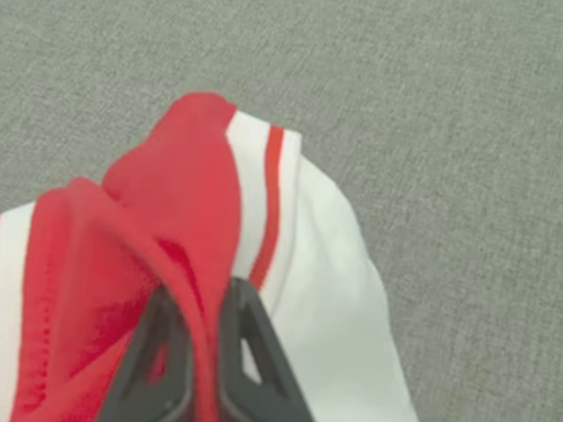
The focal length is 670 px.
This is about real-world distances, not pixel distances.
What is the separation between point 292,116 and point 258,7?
7.5cm

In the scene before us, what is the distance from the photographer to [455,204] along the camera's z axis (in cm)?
24.6

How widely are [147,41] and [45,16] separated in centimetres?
5.6

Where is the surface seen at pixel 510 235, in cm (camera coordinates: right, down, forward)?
(7.7, 0.9, 24.0)

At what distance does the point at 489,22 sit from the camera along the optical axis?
12.63 inches

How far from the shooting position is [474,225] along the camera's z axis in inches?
9.46

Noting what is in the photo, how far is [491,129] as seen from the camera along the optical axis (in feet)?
0.895

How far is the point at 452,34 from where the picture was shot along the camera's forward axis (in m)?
0.311

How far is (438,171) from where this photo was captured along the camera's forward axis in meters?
0.255

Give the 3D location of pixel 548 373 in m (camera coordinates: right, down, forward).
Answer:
(0.079, 0.049, 0.207)

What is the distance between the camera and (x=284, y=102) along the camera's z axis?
0.274 meters

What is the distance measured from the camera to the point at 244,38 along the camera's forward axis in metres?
0.300

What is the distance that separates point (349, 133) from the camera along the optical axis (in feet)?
0.867

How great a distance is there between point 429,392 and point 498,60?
0.164 m

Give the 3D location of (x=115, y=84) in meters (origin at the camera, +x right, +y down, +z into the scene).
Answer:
(-0.069, -0.053, 0.276)

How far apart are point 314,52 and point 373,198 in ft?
0.279
